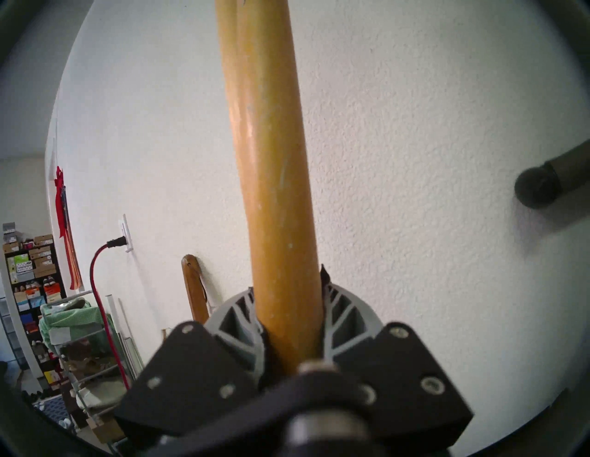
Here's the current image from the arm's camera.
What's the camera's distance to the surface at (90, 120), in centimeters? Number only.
80.5
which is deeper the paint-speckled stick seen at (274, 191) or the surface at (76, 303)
surface at (76, 303)
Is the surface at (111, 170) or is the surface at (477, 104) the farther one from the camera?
surface at (111, 170)
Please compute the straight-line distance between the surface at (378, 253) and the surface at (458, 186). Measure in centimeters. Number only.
11.4
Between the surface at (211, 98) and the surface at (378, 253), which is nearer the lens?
surface at (378, 253)
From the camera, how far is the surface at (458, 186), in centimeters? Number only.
21.4
